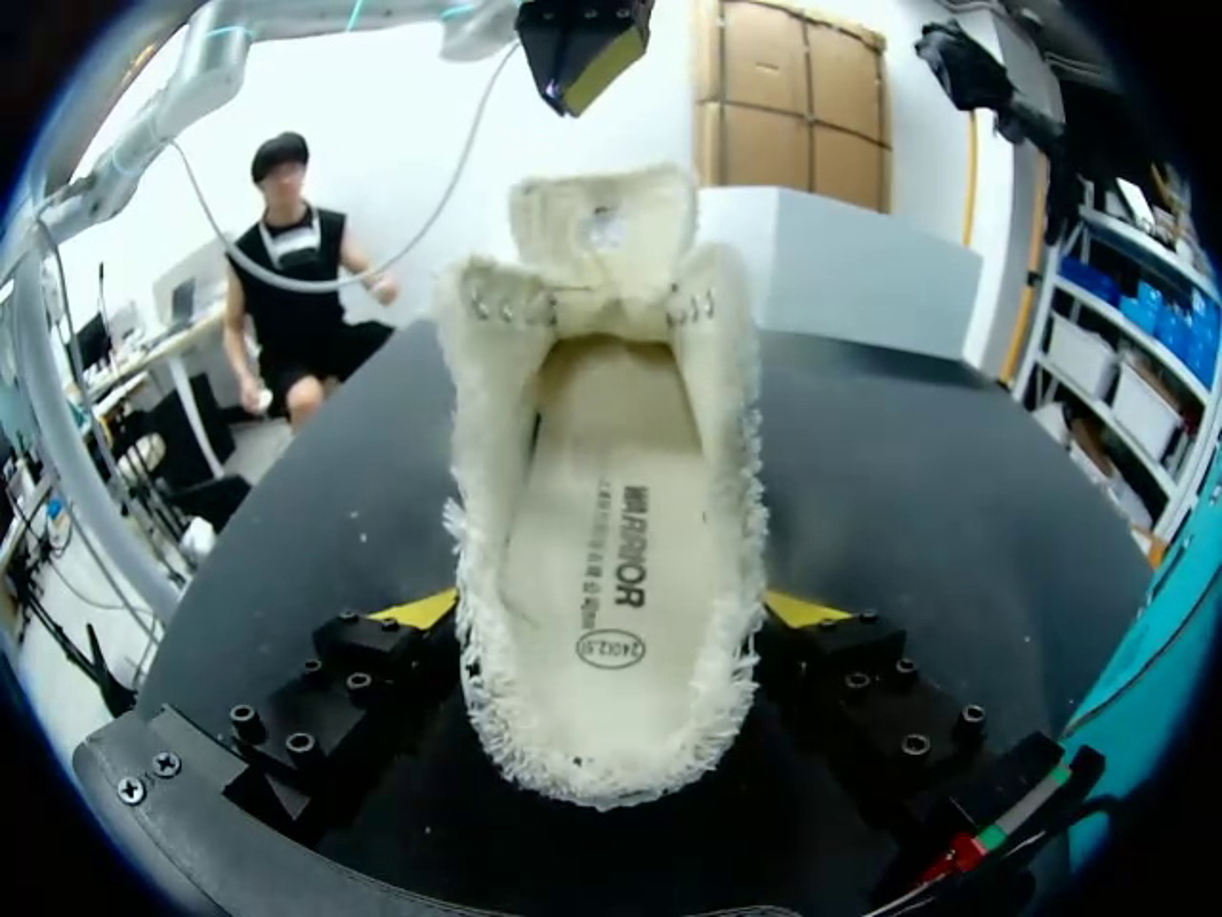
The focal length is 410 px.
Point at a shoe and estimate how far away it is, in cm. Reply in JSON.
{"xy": [608, 524], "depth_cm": 12.9}
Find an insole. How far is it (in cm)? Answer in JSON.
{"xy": [604, 581], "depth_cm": 11.3}
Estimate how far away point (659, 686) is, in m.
0.087
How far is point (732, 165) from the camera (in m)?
1.090
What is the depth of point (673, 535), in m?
0.124
